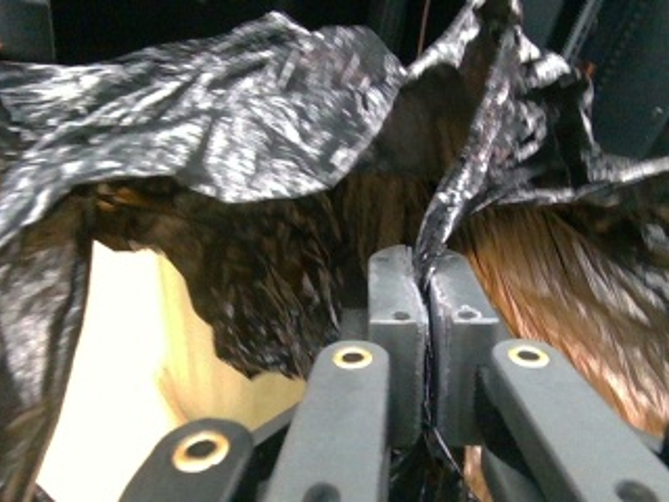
straight-line distance the surface at (460, 291) to the surface at (603, 40): 207 centimeters
the surface at (460, 291) depth (from camera): 9 centimeters
camera proximity the surface at (500, 381) vs the surface at (603, 40): the surface at (500, 381)
the surface at (467, 310) depth: 8 centimeters
